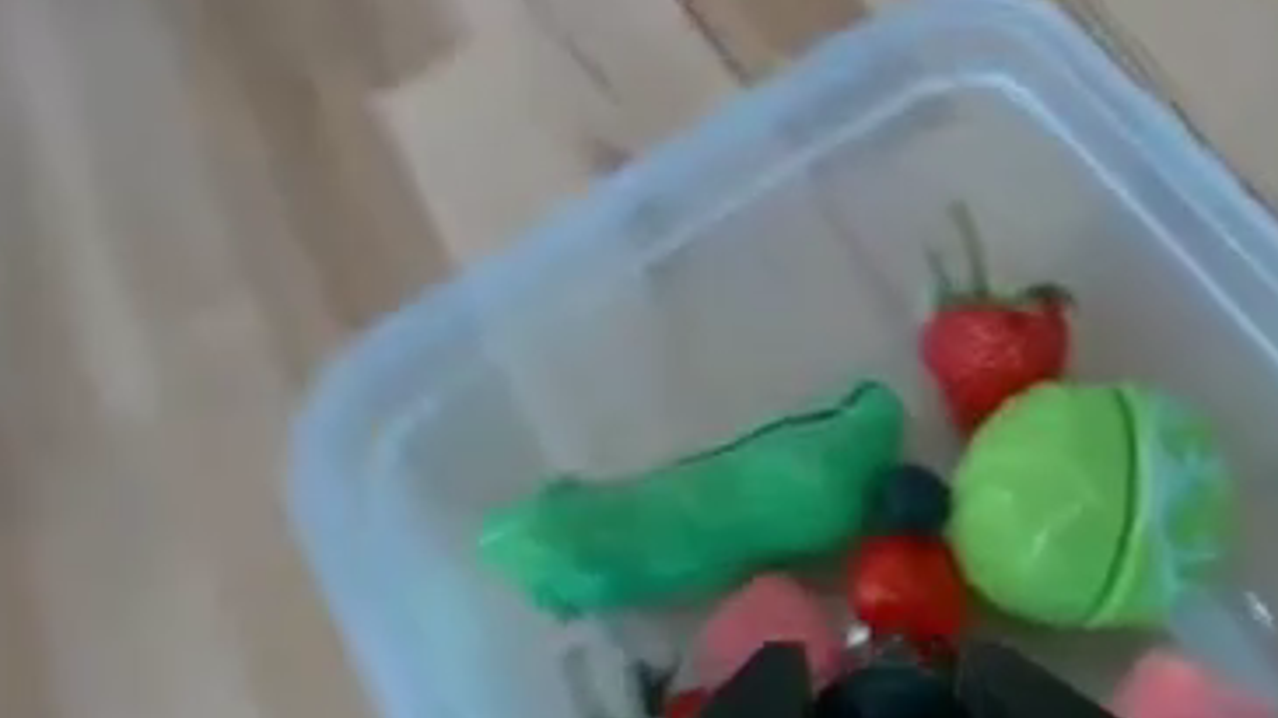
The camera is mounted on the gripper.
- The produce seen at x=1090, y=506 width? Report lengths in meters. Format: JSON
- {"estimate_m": 0.051}
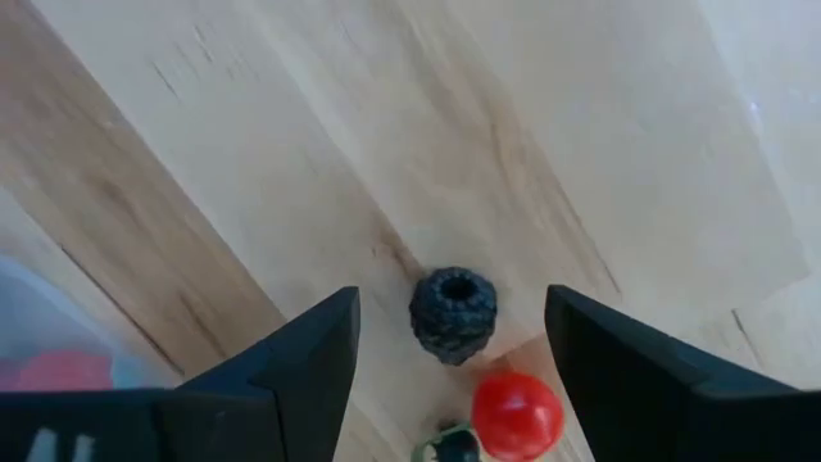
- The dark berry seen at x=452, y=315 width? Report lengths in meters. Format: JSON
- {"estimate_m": 0.022}
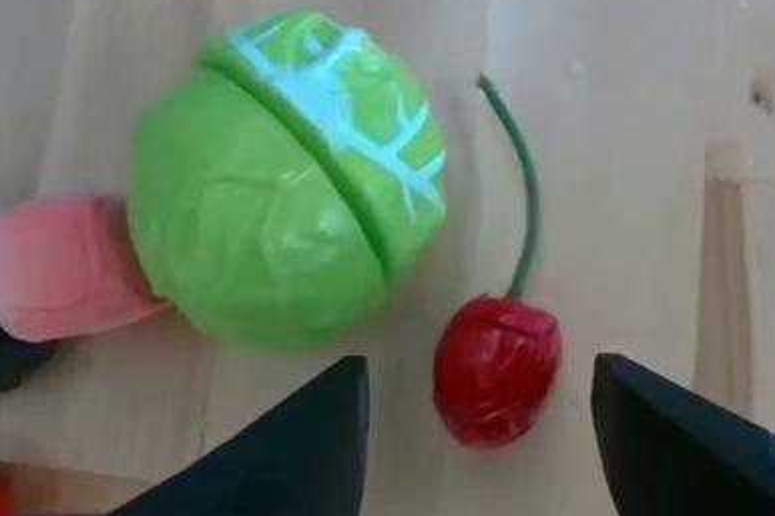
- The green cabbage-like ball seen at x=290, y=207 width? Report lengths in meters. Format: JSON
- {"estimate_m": 0.046}
